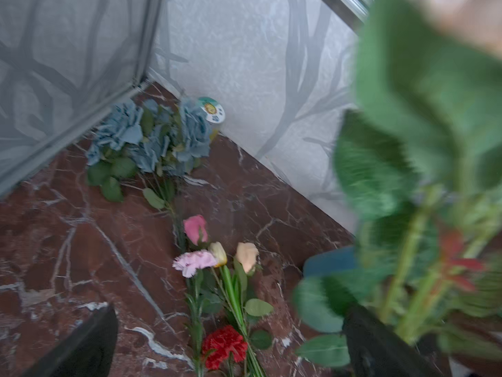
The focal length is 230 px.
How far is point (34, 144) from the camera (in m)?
0.46
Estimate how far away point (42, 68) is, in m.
0.38
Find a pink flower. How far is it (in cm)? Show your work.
Pixel: (193, 261)
Edges: (178, 269), (211, 253)
Span in pixels = sqrt((211 - 178)^2 + (269 - 253)^2) = 37 px
Real span ≈ 6.2 cm
Depth = focal length * real span / span in pixels = 230 * 6.2 / 37 = 38.5 cm
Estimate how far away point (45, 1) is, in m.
0.32
